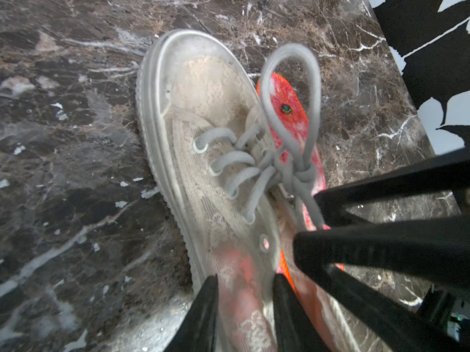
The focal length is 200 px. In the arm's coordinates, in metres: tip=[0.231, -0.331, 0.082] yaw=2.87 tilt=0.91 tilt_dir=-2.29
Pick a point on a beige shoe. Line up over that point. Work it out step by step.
Beige shoe: at (203, 128)
Going straight down, the gripper lands at: (232, 279)
Offset right in the picture: about -0.017 m
Offset up in the picture: about 0.086 m
Picture right, in the arm's axes = (cos(yaw), sin(yaw)) = (cos(2.87), sin(2.87)) = (-0.963, 0.268)
Picture up, in the arm's axes = (-sin(yaw), cos(yaw)) = (-0.268, -0.963)
Move = offset right * picture right + offset up * picture up = -0.017 * (-0.963, 0.268) + 0.086 * (-0.268, -0.963) = (-0.007, -0.087) m
Goal = tip + move = (0.231, -0.331) + (-0.007, -0.087) = (0.224, -0.418) m
Length of the move = sqrt((-0.007)^2 + (-0.087)^2) = 0.087 m
Lined up before the move (within 0.02 m)? 0.087 >= 0.02, so no
